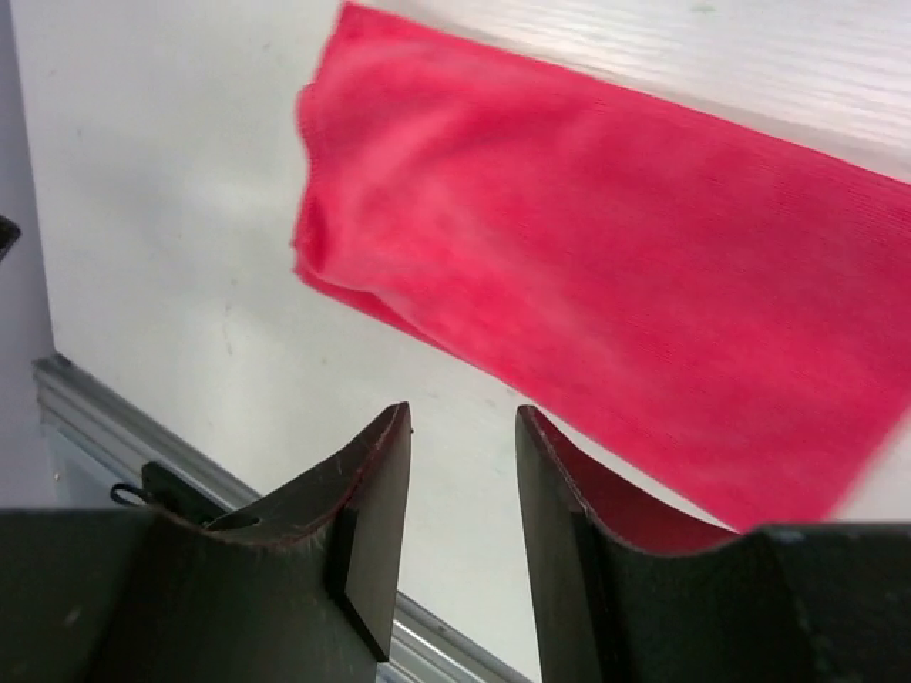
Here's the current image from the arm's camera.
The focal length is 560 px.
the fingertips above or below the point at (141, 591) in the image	above
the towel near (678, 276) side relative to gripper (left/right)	right
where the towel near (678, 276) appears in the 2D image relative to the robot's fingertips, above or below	above
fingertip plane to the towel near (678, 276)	0.090 metres
